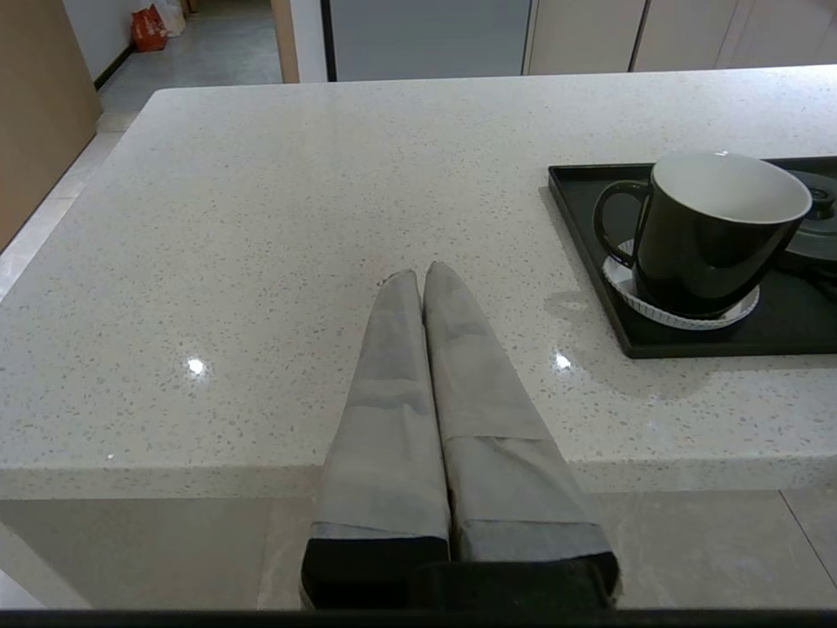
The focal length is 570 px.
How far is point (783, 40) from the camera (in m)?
1.656
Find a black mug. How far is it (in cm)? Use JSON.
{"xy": [722, 201], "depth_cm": 36.7}
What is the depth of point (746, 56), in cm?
181.2
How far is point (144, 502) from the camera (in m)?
0.437
